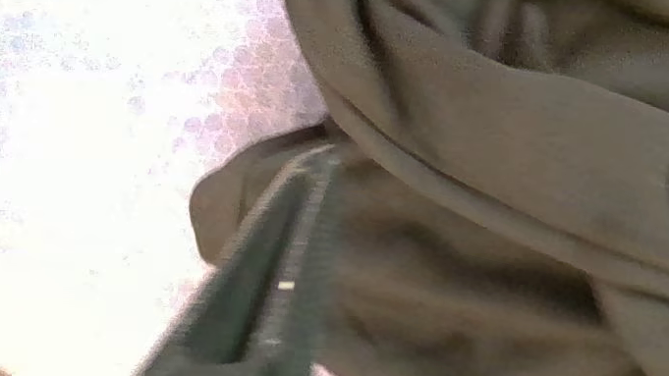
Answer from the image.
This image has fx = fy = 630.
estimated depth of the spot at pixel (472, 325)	19 centimeters
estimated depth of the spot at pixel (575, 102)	16 centimeters
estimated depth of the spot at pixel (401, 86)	17 centimeters
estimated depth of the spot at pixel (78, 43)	21 centimeters
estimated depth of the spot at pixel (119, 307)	22 centimeters
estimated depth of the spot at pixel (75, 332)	24 centimeters
